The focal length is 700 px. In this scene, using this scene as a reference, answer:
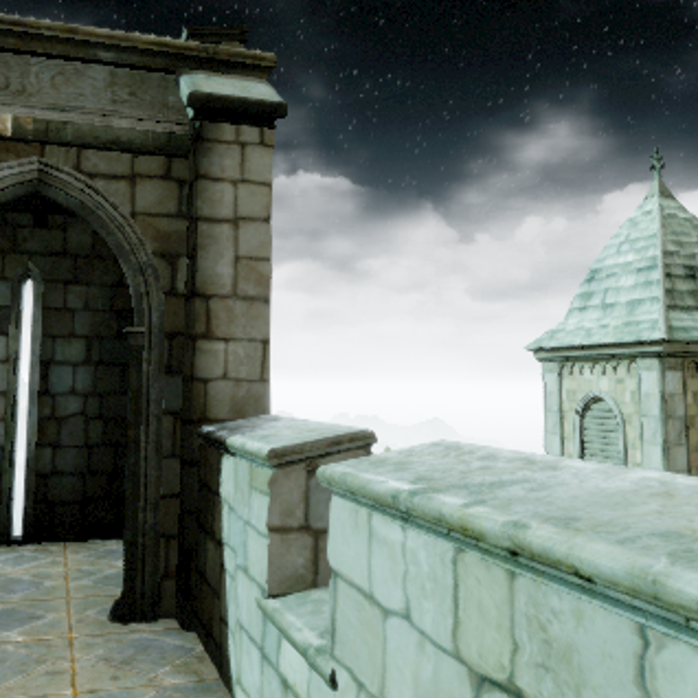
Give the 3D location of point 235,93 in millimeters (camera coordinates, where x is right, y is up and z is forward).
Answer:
(-1024, 2278, 6026)

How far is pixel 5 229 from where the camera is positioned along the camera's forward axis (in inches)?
337

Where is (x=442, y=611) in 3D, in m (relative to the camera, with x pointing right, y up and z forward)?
(0.27, -0.81, 2.31)

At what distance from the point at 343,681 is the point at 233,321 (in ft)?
11.8

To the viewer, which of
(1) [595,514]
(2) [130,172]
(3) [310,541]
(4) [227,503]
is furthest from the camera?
(2) [130,172]

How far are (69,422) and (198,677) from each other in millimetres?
4866

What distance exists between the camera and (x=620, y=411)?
2228cm

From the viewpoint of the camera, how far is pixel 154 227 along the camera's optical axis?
617 centimetres

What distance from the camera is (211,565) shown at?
5282mm

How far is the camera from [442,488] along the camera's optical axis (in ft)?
8.21

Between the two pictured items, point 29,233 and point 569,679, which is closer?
point 569,679

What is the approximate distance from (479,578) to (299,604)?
2.01m

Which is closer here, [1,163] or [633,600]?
[633,600]

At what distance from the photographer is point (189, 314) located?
600 centimetres

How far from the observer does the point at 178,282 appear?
20.4ft

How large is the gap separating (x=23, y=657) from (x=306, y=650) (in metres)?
2.94

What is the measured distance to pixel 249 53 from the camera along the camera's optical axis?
21.7 ft

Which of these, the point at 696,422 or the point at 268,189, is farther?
the point at 696,422

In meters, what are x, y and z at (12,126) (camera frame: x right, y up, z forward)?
(-2.92, 1.93, 5.63)

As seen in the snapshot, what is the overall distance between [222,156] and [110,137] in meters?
1.03

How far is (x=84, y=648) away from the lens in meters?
5.30

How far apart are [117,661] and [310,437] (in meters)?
2.45

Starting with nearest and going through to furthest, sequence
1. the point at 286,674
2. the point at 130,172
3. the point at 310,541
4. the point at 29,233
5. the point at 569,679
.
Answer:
the point at 569,679
the point at 286,674
the point at 310,541
the point at 130,172
the point at 29,233
